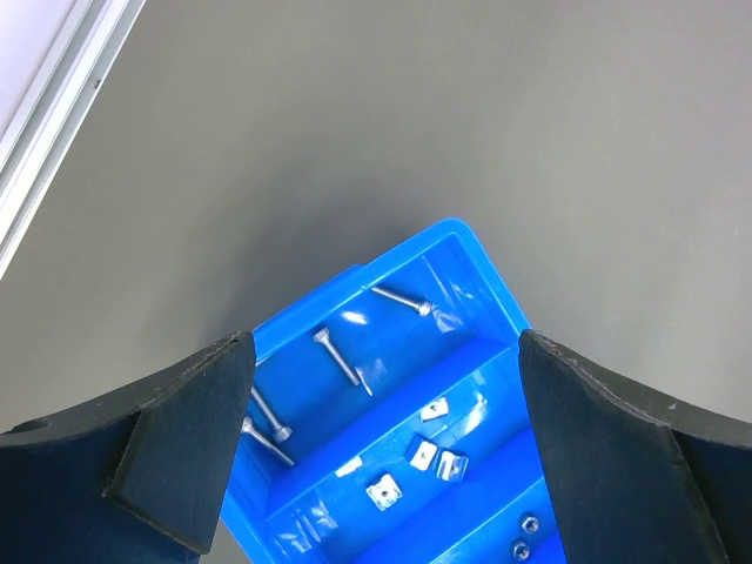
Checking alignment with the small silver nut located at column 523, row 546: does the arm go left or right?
right
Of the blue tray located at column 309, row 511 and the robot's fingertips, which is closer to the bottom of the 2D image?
the blue tray located at column 309, row 511
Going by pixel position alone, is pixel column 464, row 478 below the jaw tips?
yes
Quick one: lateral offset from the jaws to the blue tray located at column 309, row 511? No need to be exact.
5cm left
